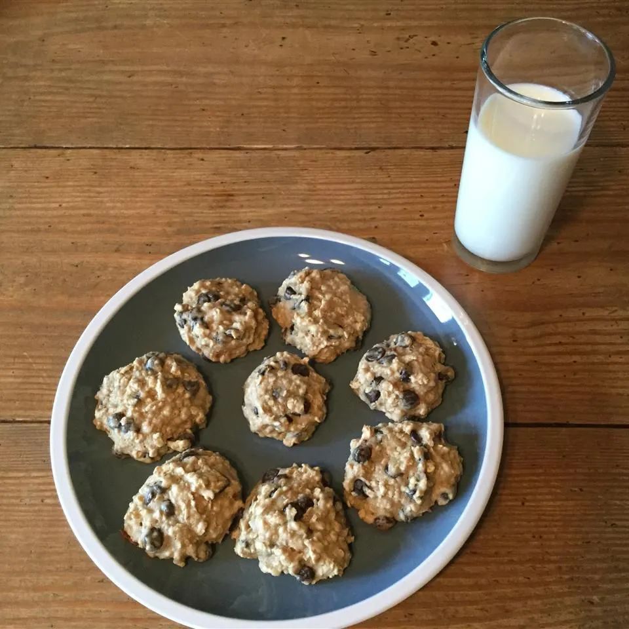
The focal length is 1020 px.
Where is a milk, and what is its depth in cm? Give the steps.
Pixel: (514, 173)
Opposite edges: (487, 259), (544, 86)
Size in the image = sqrt((544 - 487)**2 + (259 - 86)**2) = 182 px
Actual size ~ 10.3 cm
Distance from the camera = focal length * actual size / size in the image = 1020 * 10.3 / 182 = 57.7 cm
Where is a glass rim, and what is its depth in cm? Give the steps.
Pixel: (547, 102)
Opposite edges: (480, 61), (614, 76)
Size in the image = sqrt((614 - 480)**2 + (76 - 61)**2) = 135 px
Actual size ~ 7.0 cm
Distance from the camera = focal length * actual size / size in the image = 1020 * 7.0 / 135 = 52.9 cm
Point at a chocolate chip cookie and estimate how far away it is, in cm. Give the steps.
Pixel: (295, 526)
Opposite edges: (259, 483), (335, 576)
Size in the image = sqrt((335 - 259)**2 + (576 - 483)**2) = 120 px
Actual size ~ 6.4 cm
Distance from the camera = focal length * actual size / size in the image = 1020 * 6.4 / 120 = 54.4 cm
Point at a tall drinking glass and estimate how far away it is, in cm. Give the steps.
Pixel: (525, 135)
Opposite edges: (483, 269), (560, 19)
Size in the image = sqrt((560 - 483)**2 + (269 - 19)**2) = 262 px
Actual size ~ 14.8 cm
Distance from the camera = focal length * actual size / size in the image = 1020 * 14.8 / 262 = 57.6 cm
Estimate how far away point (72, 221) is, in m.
0.677
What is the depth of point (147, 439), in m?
0.569
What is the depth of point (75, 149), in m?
0.709
